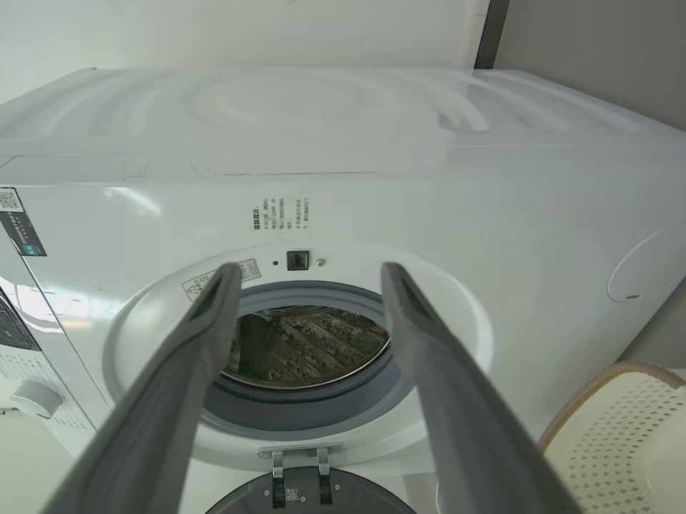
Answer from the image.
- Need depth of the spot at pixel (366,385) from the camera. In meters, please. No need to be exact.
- Roughly 0.59 m
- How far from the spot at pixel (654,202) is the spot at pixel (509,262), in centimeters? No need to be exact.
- Roughly 14 cm
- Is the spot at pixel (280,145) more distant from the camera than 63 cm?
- Nope
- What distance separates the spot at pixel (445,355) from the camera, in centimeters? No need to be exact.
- Roughly 8 cm
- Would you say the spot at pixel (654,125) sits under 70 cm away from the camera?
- Yep
